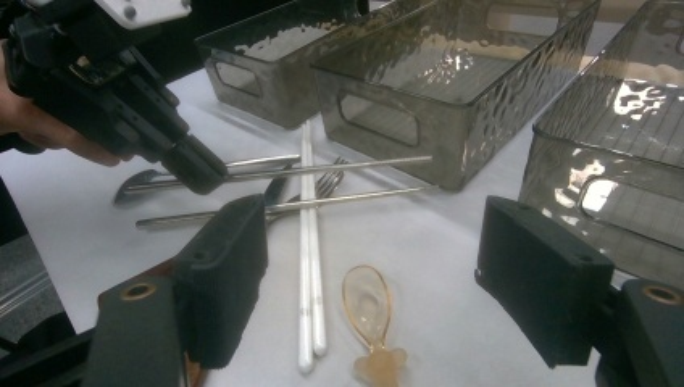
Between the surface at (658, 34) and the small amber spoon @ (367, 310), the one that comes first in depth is the small amber spoon @ (367, 310).
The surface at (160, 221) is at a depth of 28.3 cm.
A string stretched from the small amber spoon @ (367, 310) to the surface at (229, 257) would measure 15.4 cm.
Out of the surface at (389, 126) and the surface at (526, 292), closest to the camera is the surface at (526, 292).
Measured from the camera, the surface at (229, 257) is 7.1 cm away.
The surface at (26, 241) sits 126.1 cm from the camera.
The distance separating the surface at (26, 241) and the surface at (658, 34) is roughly 174.5 cm.
